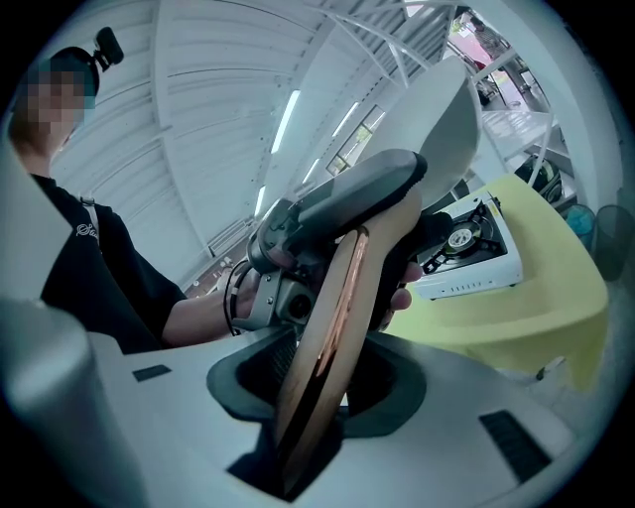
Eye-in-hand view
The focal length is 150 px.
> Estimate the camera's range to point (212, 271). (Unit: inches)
158.8 inches.
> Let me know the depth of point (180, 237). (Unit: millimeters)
2491 millimeters.
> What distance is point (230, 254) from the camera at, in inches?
170.8 inches.
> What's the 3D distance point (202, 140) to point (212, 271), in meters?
3.687 meters.
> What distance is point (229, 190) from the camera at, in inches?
115.8 inches.
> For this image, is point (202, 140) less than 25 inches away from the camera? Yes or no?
No.
